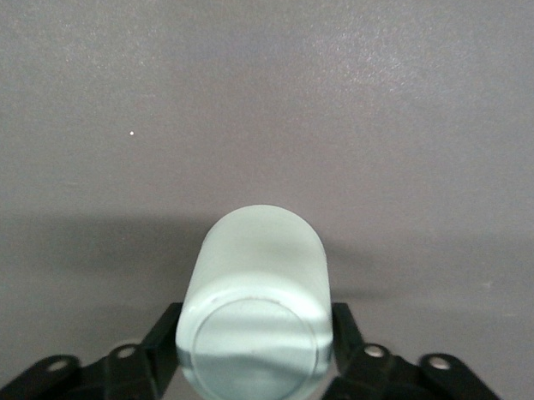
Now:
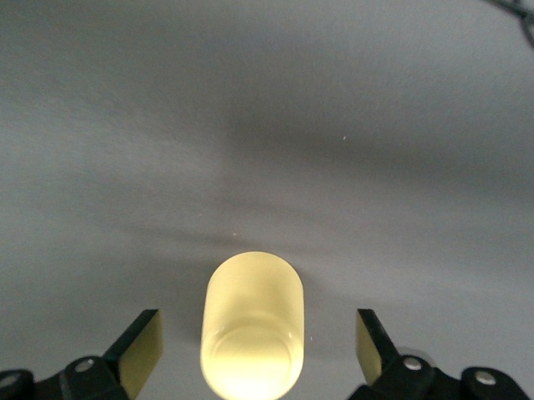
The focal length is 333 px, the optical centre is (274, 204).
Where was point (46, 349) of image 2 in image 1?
out of view
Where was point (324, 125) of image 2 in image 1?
out of view
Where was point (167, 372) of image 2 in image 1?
[132, 32]
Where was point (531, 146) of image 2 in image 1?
out of view
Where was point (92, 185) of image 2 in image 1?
out of view
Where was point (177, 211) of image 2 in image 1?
out of view
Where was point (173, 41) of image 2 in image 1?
out of view
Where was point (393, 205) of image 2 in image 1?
out of view
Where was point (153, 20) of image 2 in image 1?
out of view
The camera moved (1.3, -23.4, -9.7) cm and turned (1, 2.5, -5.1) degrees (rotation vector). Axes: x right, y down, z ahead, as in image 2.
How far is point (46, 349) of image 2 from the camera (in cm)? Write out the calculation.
In image 1: out of view, so can't triangulate
Estimated depth ≈ 26.4 cm
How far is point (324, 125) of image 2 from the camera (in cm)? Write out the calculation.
In image 1: out of view, so can't triangulate
Estimated depth ≈ 24.8 cm
